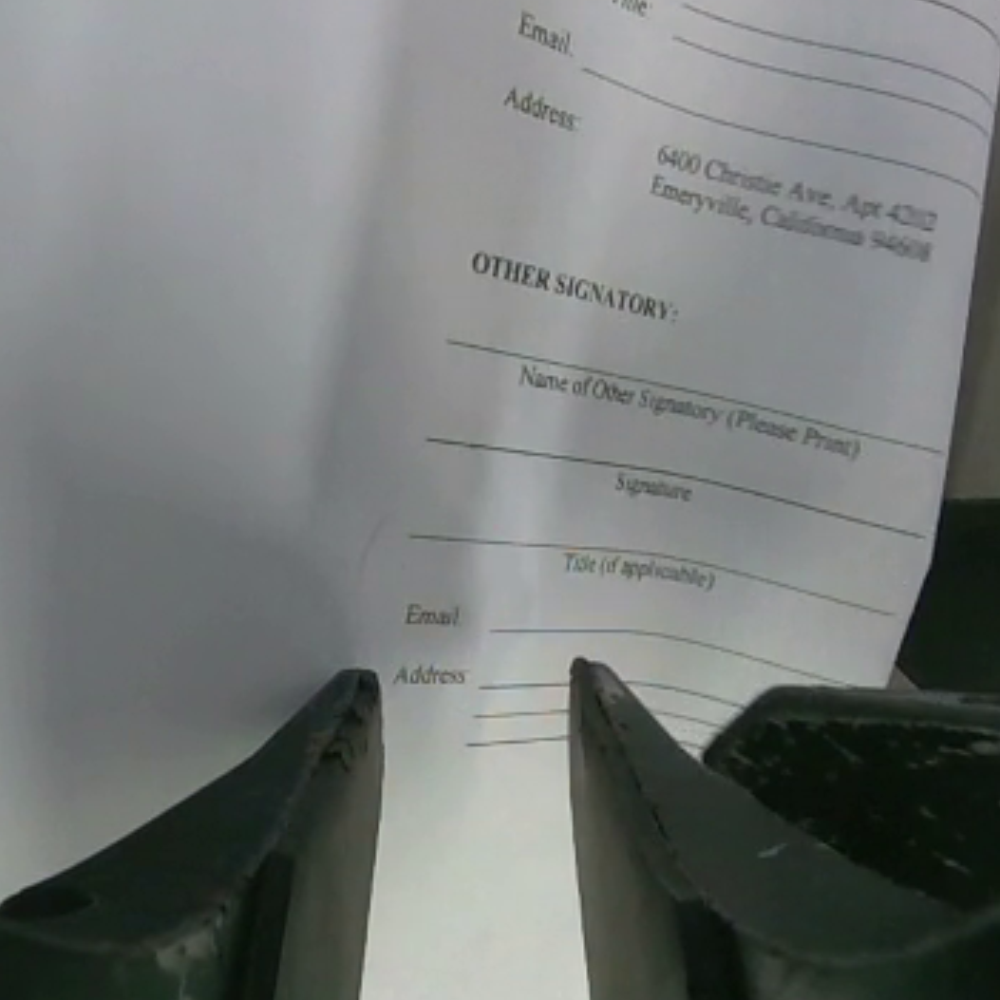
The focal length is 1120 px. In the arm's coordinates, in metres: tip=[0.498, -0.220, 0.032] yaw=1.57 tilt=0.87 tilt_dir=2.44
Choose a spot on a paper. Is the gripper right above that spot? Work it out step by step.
Paper: at (49, 377)
Spot straight below the gripper: (425, 670)
Offset right in the image ≈ -0.048 m
Offset up in the image ≈ 0.044 m
Image right, in the arm's axes = (cos(yaw), sin(yaw)) = (cos(1.57), sin(1.57)) = (0.001, 1.000)
Image up, in the arm's axes = (-sin(yaw), cos(yaw)) = (-1.000, 0.001)
Move = offset right · image right + offset up · image up = -0.048 · (0.001, 1.000) + 0.044 · (-1.000, 0.001) = (-0.044, -0.048) m
New position = tip + move = (0.498, -0.220) + (-0.044, -0.048) = (0.454, -0.268) m
Length of the move = √((-0.044)² + (-0.048)²) = 0.065 m
Lined up (within 0.02 m)? 0.065 ≥ 0.02, so no
